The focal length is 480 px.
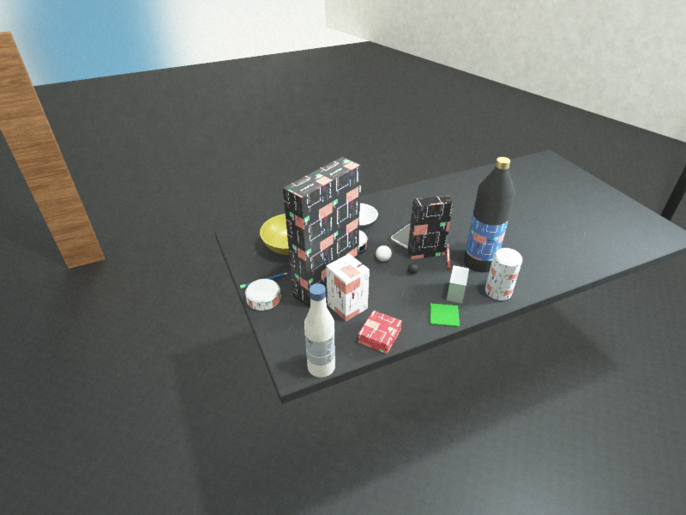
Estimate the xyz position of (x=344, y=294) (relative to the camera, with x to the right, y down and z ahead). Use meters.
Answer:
(0.003, 0.086, 1.098)

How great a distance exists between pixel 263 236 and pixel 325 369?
483 millimetres

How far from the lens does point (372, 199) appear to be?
1.56 meters

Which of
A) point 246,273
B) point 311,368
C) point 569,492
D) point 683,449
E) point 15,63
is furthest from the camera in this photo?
point 15,63

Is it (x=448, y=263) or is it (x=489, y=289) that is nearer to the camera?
(x=489, y=289)

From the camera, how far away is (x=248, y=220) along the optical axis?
2817 mm

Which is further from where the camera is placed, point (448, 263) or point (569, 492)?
point (569, 492)

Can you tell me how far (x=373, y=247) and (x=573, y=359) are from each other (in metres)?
1.20

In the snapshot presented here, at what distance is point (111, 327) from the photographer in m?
2.17

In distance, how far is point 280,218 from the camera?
1399 mm

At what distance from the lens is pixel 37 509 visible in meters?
1.56

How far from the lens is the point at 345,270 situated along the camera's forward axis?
1.09 metres

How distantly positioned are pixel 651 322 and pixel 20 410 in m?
2.69

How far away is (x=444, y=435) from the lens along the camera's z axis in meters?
1.76

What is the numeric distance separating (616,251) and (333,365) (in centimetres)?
88.7

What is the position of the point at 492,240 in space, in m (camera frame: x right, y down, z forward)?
(0.380, -0.042, 1.214)

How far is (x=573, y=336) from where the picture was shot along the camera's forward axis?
2.12 m
